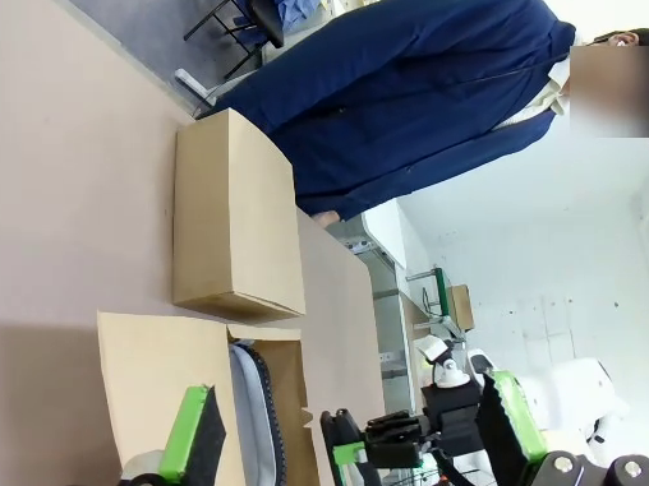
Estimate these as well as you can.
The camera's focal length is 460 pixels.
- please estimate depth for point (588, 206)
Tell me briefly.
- About 3419 mm from the camera.
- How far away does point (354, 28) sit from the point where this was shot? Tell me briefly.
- Somewhere near 747 mm.
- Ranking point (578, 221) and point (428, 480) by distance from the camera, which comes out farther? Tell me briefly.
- It's point (578, 221).
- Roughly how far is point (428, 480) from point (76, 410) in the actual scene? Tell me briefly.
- It comes to 1980 mm.
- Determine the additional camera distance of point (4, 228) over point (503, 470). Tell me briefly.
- Looks like 219 mm.
